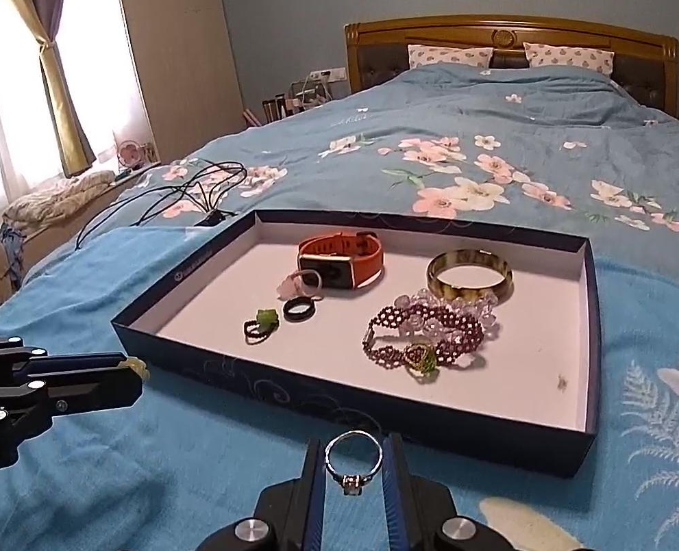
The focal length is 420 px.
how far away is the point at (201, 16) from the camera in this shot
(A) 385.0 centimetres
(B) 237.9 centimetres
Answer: B
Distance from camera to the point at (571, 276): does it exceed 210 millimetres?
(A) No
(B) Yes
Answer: B
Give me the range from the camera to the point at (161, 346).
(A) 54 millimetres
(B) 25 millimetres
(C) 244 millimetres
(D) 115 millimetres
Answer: C
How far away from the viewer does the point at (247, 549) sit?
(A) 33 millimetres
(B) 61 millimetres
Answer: B
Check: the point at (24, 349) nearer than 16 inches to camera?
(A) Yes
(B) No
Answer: A
